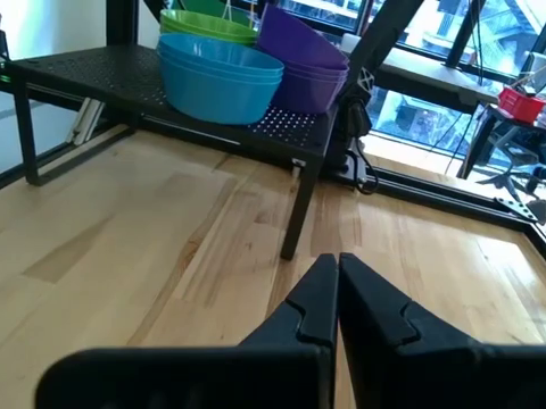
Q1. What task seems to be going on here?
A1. The gripper is over an empty part of the table facing the shelf, but it isn't holding anything visible, so the exact task isn't clear.

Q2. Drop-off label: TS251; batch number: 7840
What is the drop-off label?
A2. The drop-off label is TS251.

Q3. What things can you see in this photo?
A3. There are stacks of plastic bowls on a black perforated shelf, a wooden tabletop, black gripper fingers, some windows, and a red object in the background.

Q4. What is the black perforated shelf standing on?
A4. The wooden tabletop

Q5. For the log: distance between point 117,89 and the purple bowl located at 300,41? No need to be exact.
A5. 20 cm

